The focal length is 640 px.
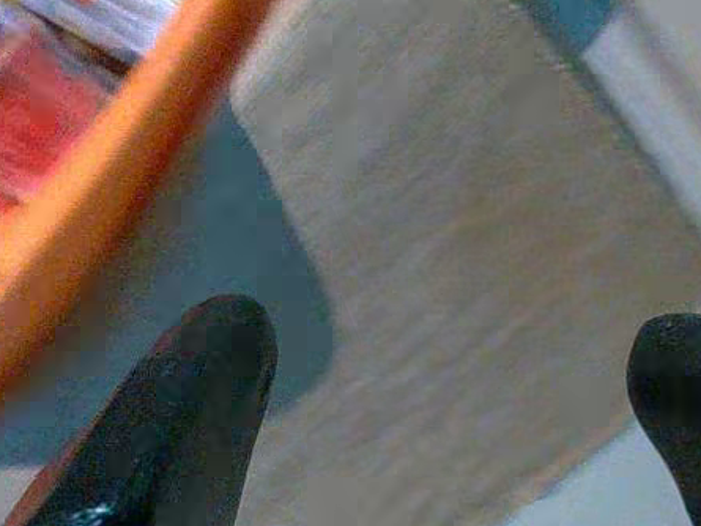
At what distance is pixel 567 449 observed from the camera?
157 millimetres

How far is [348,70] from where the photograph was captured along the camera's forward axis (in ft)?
0.377

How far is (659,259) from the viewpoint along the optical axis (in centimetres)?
13.3

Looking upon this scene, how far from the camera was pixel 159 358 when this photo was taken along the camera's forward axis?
8.2 cm

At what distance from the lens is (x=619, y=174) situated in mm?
124

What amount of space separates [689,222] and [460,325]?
0.054 meters

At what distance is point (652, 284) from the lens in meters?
0.135

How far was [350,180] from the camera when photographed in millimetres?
121

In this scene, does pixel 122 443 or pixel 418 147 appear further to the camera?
pixel 418 147

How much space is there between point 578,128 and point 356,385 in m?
0.071

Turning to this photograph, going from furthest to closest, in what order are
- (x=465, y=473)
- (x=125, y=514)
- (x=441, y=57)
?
(x=465, y=473) → (x=441, y=57) → (x=125, y=514)

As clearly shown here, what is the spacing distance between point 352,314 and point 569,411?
6.2 cm

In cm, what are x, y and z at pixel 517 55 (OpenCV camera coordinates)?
(3.0, -3.7, 11.3)

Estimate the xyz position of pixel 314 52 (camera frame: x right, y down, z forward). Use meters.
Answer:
(-0.006, -0.037, 0.115)

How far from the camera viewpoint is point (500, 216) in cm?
12.3

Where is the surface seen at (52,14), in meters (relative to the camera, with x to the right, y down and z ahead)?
(-0.189, -0.158, 0.433)

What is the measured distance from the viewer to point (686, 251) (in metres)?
0.134

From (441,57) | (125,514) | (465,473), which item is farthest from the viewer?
(465,473)

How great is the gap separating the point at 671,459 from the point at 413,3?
85 mm

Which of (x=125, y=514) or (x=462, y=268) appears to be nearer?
(x=125, y=514)

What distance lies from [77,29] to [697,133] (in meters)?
0.418

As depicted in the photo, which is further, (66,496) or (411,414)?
(411,414)

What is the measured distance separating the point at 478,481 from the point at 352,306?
0.210ft
